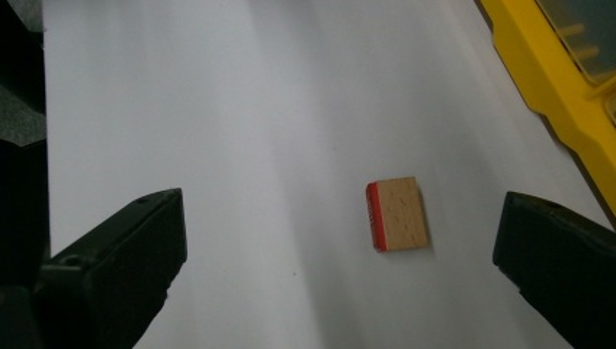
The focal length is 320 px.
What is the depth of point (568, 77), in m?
0.163
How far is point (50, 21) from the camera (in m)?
0.226
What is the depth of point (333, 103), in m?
0.194
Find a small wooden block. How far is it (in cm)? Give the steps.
Position in the image: (392, 194)
Edges: (391, 179), (401, 249)
Apparent span = √((401 - 391)² + (249 - 179)²) = 71 px
Physical span ≈ 3.5 cm
Depth = focal length · physical span / apparent span = 320 · 3.5 / 71 = 15.8 cm
